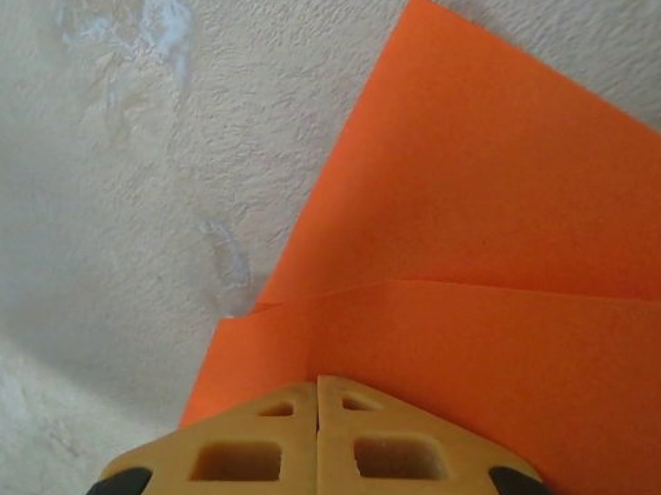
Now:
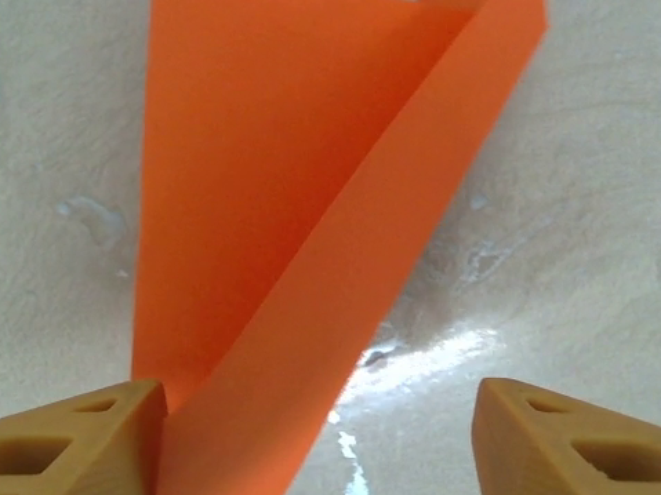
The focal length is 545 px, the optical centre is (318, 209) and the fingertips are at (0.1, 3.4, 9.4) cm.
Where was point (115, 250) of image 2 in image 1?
[231, 293]
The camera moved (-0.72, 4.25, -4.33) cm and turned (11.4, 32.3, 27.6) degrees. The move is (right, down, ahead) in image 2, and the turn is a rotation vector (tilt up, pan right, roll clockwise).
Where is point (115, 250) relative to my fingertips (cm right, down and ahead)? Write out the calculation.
Match in image 1: (231, 293)
Lens distortion: small
Without the rotation = (231, 293) rotated by (-11.4, -32.3, -27.6) degrees = (-59, 584)
Shift in y = 584 - 250 = 334 px
Pixels from centre = 584 - 209 = 375 px
Depth = (focal length · move down - pixels from centre · move ahead) / shift = (545 · 4.25 - 375 · (-4.33)) / 334 = (2316.25 - (-1623.75)) / 334 = 3940 / 334 = 11.8 cm
Right of the camera = (x - centre x) · depth / focal length = (115 - 318) · 11.8 / 545 = -4.4 cm
Down from the camera = (y - centre y) · depth / focal length = (250 - 209) · 11.8 / 545 = 0.9 cm
From the fingertips = (right, down, depth) - fingertips = (-4.4, 0.9, 11.8) - (0.1, 3.4, 9.4) = (-4.5, -2.5, 2.4) cm
Would closing now pinch that exact spot? no
